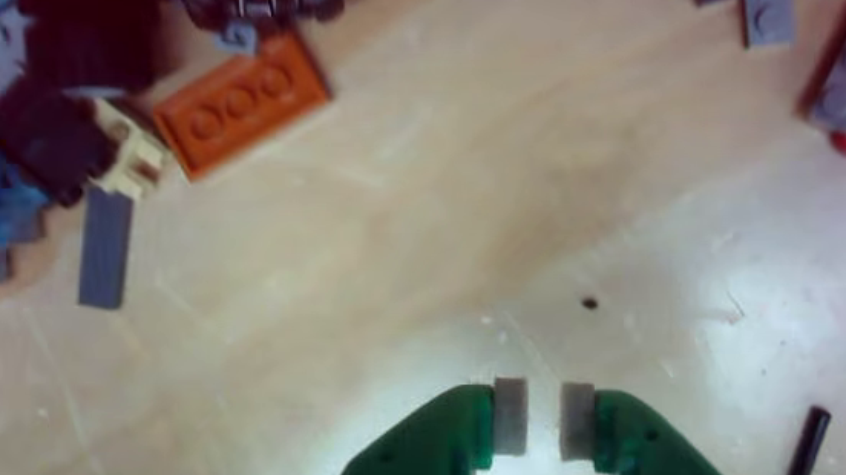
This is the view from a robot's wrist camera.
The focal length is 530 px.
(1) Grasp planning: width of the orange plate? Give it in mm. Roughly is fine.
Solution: 29 mm.
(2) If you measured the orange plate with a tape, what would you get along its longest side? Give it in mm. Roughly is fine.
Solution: 59 mm.
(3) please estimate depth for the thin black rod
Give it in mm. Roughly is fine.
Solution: 182 mm.
